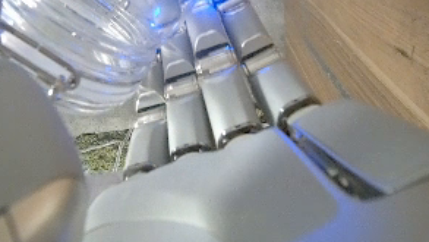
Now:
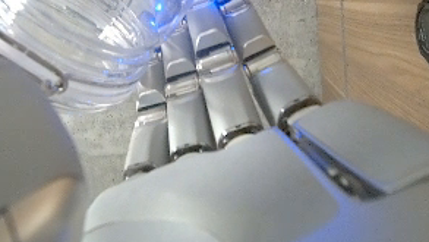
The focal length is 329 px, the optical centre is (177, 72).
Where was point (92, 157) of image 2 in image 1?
hidden
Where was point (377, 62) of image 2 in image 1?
out of view
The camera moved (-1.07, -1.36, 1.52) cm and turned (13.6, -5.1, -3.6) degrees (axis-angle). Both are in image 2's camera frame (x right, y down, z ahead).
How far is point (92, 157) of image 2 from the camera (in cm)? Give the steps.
In image 1: hidden, so can't triangulate
Estimated depth ≈ 103.8 cm
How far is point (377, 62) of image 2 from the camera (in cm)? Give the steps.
In image 1: out of view, so can't triangulate
Estimated depth ≈ 48.7 cm
